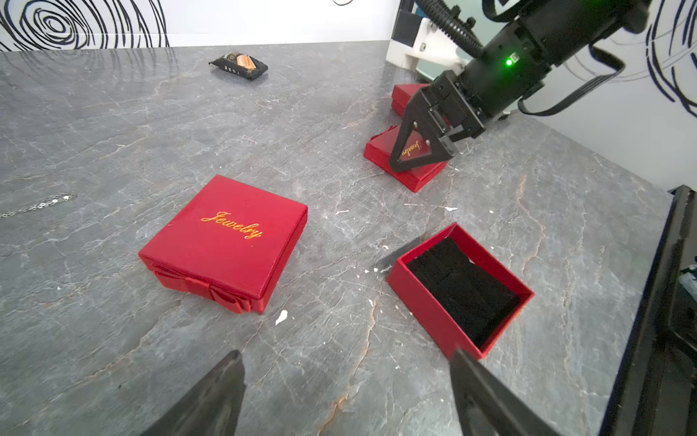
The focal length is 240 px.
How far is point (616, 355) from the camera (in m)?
0.211
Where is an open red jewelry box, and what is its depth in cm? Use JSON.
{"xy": [460, 287], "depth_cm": 21.1}
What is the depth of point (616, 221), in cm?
33.8
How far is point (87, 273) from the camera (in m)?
0.178
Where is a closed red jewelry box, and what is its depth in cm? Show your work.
Pixel: (227, 241)
Opposite edges: (201, 295), (242, 183)
Size in the image = √((242 - 201)² + (295 - 183)²) = 119 px
Real size ≈ 9.1 cm
Distance from the camera = focal length · real size / size in the image = 240 · 9.1 / 119 = 18.4 cm
